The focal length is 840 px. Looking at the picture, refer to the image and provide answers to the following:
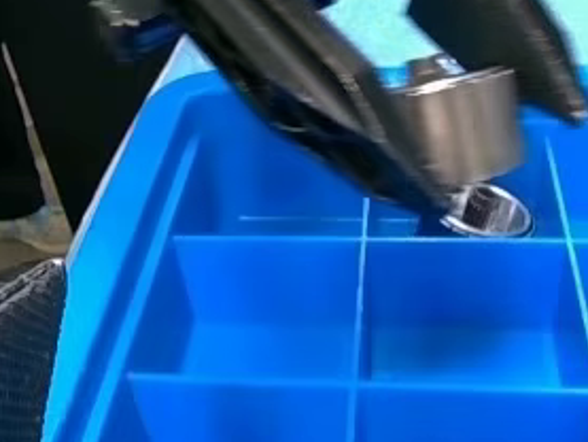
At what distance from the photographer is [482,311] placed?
23.7cm

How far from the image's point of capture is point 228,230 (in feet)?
0.899

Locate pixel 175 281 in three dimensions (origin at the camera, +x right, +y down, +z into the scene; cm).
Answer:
(-3.3, 1.7, 23.1)

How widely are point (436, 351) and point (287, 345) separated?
42 mm

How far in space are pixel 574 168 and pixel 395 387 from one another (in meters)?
0.108

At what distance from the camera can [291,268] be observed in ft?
0.759

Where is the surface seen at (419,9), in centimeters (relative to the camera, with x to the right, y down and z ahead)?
(3.0, -5.1, 20.1)

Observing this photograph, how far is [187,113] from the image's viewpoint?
10.13 inches

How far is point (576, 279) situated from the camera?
21.7cm

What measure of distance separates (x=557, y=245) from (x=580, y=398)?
47 mm

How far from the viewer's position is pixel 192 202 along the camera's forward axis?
0.822ft

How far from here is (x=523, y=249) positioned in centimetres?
22.4

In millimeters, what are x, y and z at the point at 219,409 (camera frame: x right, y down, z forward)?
(-18, 45, 199)

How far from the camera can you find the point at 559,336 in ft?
0.755

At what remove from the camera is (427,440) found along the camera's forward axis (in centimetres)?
20.2
